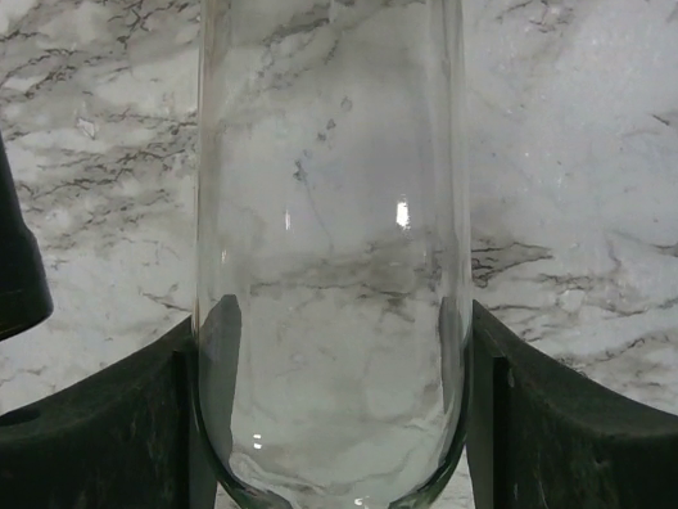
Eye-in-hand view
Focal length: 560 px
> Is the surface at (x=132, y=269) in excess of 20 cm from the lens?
yes
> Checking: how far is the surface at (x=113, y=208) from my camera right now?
about 26.1 cm
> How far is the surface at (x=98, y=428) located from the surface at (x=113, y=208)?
about 20.8 cm
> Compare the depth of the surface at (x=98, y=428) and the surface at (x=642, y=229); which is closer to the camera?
the surface at (x=98, y=428)
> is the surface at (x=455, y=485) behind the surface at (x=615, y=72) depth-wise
yes
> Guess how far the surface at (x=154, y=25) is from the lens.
about 23.7 cm
